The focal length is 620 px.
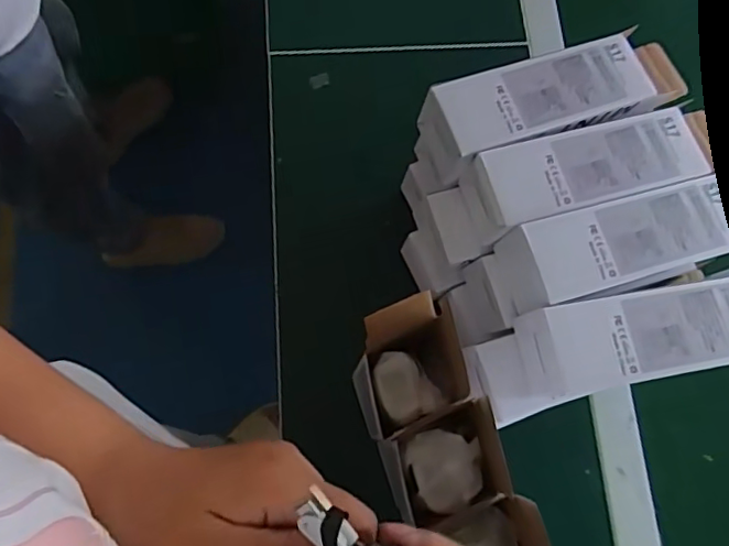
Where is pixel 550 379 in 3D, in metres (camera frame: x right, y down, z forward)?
(0.136, 0.078, 0.451)

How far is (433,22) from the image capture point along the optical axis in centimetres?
84.2

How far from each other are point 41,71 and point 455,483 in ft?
2.249

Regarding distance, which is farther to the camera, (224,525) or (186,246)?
(186,246)

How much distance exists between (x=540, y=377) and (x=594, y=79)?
239 millimetres

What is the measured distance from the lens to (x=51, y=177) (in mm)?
1068

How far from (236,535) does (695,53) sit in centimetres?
104.5

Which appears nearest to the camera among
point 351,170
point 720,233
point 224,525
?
point 224,525

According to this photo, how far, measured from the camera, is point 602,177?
0.464 metres

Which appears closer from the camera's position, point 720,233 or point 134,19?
point 720,233

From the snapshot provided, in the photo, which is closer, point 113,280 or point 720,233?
point 720,233

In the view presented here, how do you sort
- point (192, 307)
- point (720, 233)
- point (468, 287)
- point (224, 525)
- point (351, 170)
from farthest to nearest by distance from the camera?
point (192, 307), point (351, 170), point (468, 287), point (720, 233), point (224, 525)

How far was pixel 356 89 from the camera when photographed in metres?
0.692

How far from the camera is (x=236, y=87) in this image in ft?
5.411

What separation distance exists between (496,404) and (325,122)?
37.2 cm

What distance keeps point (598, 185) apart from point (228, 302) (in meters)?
1.195

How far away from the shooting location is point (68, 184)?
42.82 inches

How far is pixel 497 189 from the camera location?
0.460 metres

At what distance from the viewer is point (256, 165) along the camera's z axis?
1623 mm

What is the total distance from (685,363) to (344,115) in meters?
0.431

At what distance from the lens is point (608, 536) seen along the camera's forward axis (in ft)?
1.832

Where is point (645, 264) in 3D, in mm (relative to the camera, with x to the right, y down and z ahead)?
(203, -6, 445)

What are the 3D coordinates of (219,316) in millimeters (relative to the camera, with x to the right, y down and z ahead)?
(-360, 108, 1530)
